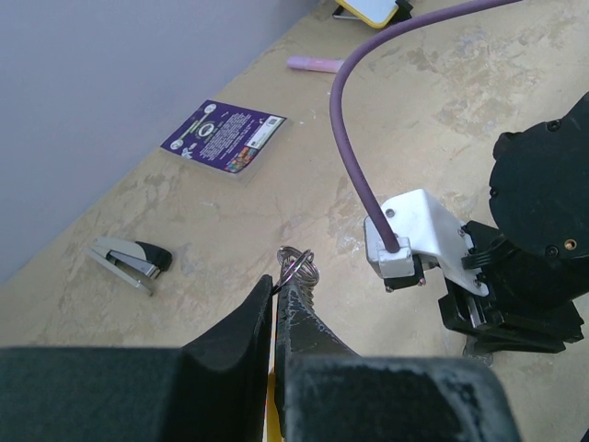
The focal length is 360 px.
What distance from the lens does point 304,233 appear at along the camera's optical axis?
459 mm

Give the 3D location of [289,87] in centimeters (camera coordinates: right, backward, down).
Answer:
(-1.7, -63.3, -24.3)

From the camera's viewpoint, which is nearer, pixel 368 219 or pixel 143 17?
pixel 368 219

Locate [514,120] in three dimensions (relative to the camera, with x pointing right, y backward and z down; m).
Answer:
(0.271, -0.445, -0.131)

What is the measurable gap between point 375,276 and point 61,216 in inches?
21.90

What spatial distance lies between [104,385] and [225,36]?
29.26 inches

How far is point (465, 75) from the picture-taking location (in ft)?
1.677

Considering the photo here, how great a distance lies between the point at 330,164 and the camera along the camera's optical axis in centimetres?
50.5

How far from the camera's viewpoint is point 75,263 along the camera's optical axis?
573 mm

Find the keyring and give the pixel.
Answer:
[297,265]

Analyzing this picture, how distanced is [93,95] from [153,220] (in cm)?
22.4

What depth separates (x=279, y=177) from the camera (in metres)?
0.525

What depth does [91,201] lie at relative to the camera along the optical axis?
2.115ft

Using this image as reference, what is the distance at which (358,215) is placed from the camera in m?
0.446

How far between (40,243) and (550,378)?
0.747 meters

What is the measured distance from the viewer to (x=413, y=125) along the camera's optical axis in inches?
19.42

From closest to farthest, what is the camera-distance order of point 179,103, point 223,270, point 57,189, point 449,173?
point 449,173
point 223,270
point 57,189
point 179,103

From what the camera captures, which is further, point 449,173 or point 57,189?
point 57,189
